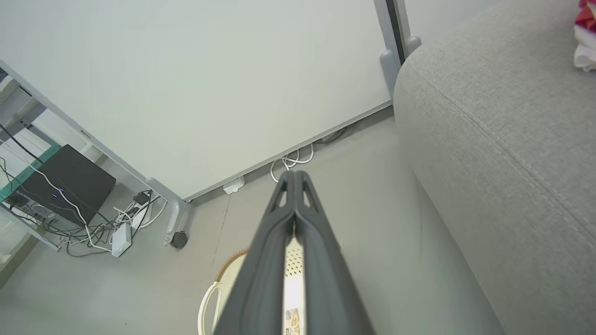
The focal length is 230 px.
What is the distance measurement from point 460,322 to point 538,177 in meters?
0.349

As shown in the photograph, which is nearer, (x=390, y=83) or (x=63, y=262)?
(x=390, y=83)

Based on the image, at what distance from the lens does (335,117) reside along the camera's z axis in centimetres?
79.3

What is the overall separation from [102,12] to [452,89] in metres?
0.787

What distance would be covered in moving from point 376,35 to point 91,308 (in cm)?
148.7

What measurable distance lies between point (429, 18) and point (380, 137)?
0.364m

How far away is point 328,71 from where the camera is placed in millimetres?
688

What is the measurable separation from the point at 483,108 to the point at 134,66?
0.799 m

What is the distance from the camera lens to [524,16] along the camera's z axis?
10.67 inches

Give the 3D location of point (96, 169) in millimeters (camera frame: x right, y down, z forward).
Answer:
(-1686, 31, 1876)

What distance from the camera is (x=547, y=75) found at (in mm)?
203

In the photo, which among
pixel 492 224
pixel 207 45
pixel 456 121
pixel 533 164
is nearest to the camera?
pixel 533 164

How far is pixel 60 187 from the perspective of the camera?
1451 mm

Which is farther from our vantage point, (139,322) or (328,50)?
(139,322)

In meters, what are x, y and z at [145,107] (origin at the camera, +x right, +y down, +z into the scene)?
(-0.478, -0.186, 0.712)

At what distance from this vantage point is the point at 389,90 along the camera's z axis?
0.741 metres

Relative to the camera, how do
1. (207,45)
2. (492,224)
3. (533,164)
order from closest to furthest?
1. (533,164)
2. (492,224)
3. (207,45)

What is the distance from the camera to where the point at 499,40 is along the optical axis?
26.9 centimetres

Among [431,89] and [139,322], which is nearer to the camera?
[431,89]

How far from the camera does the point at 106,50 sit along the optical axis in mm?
600

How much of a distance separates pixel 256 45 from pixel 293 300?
2.154 ft

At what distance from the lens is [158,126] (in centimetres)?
75.8

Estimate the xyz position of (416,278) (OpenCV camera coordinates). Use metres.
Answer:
(0.250, 0.233, 0.463)
